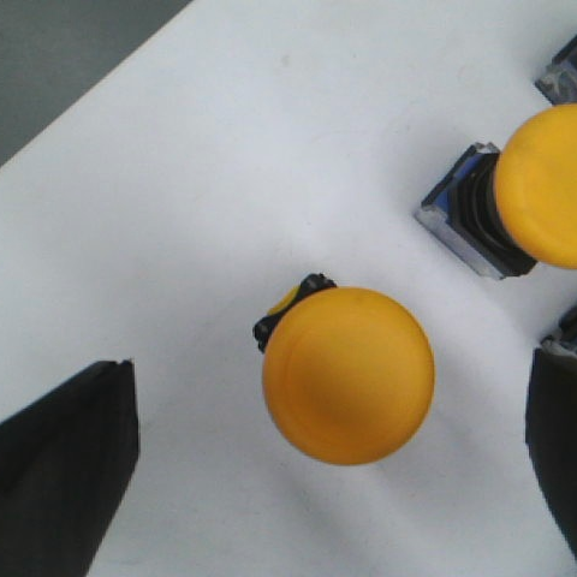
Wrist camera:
(1) Does the yellow button at column 348, row 355 fit in 9 centimetres of space side to side?
Solution: Yep
(2) Estimate depth: the yellow button at column 348, row 355. Answer in centimeters.
Solution: 12.8 centimetres
